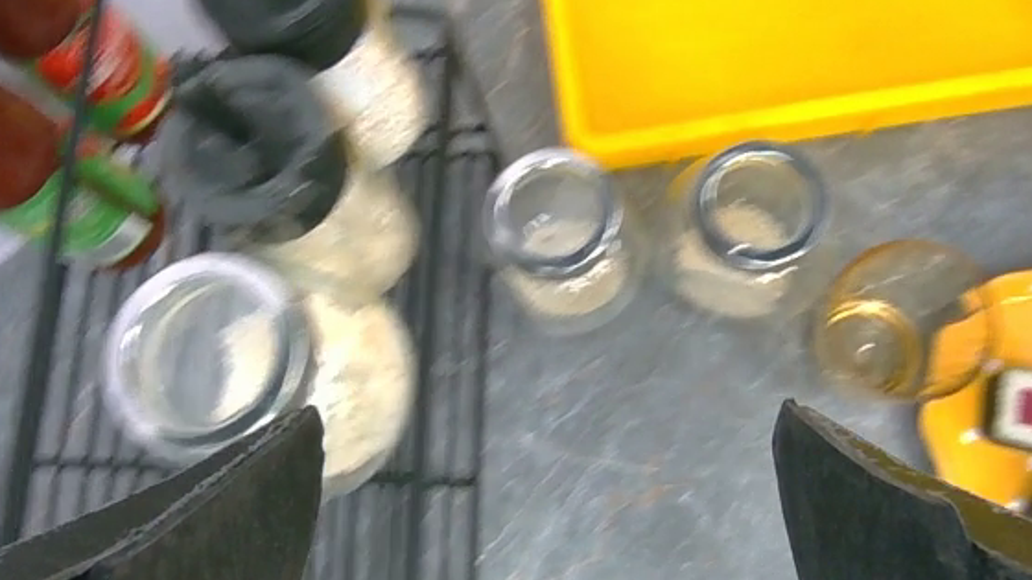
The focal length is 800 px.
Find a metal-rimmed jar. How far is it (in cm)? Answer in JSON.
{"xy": [555, 212], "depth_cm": 41.8}
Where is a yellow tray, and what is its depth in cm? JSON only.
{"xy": [784, 10], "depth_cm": 54.0}
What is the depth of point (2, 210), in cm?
29.9
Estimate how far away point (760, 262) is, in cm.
39.5
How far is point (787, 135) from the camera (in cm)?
49.8
